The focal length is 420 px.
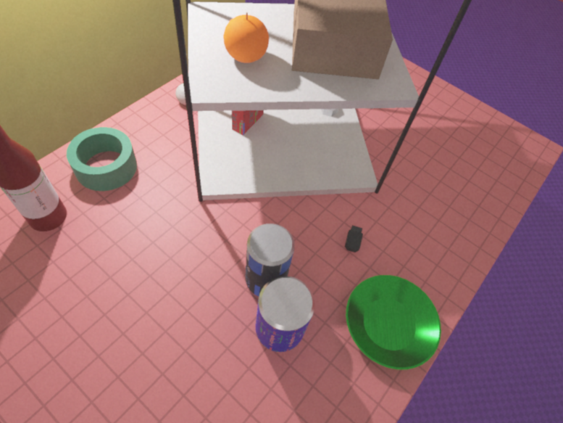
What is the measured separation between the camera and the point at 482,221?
0.78m

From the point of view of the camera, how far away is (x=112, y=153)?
0.79m

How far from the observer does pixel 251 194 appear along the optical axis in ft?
2.47

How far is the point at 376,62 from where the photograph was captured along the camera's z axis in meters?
0.60

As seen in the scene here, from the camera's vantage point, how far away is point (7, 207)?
70.9 cm

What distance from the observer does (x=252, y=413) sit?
1.877 ft

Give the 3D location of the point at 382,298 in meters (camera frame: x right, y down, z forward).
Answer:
(0.162, 0.139, 0.676)

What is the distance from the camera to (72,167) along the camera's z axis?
0.71 m

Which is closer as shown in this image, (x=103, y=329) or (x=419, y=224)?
(x=103, y=329)

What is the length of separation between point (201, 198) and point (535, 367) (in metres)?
1.44

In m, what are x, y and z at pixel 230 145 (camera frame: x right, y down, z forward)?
(-0.097, -0.126, 0.808)

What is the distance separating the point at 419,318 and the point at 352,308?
0.11 m

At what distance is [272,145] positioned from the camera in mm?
817

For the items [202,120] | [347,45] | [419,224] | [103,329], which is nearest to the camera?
[347,45]

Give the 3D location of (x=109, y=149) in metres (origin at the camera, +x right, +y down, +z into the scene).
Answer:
(-0.321, -0.116, 0.787)

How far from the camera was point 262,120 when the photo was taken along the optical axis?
851 mm

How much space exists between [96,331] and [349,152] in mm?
540

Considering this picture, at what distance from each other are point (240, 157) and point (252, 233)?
251 millimetres

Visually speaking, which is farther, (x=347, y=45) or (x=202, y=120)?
(x=202, y=120)

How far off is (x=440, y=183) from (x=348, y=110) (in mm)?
242

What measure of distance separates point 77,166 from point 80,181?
0.04m

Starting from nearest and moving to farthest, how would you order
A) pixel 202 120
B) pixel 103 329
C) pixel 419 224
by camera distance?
pixel 103 329, pixel 419 224, pixel 202 120
